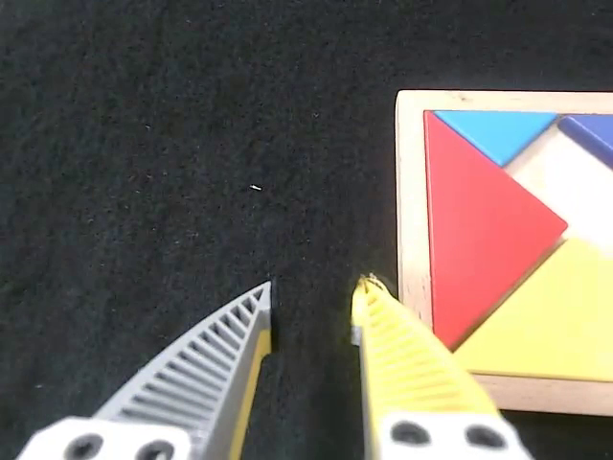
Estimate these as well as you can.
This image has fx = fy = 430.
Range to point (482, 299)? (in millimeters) 145
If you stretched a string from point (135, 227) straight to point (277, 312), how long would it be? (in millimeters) 66
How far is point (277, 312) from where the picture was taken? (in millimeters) 156
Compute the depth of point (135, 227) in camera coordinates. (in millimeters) 171
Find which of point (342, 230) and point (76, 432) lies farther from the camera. point (342, 230)
